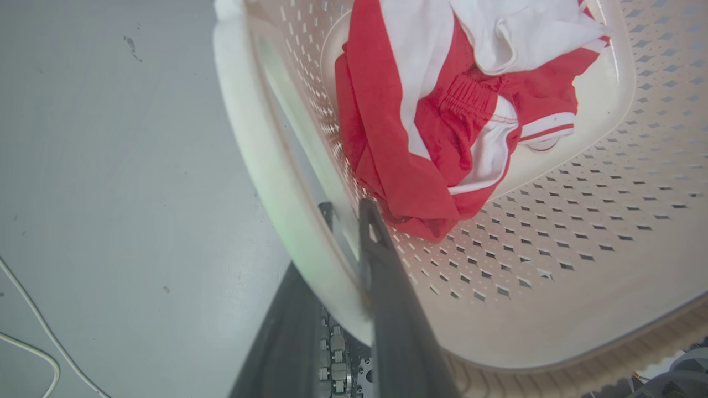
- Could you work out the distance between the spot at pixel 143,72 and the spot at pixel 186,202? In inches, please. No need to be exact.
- I'd say 8 inches.
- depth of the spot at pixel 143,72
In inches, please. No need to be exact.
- The camera is 16 inches from the spot at pixel 143,72.
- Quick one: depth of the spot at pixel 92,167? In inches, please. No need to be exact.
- The depth is 16 inches.
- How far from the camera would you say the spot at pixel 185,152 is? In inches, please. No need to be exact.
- About 17 inches from the camera.
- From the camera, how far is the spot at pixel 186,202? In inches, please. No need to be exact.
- The camera is 17 inches from the spot at pixel 186,202.
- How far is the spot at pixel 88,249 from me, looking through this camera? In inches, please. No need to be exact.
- Around 17 inches.
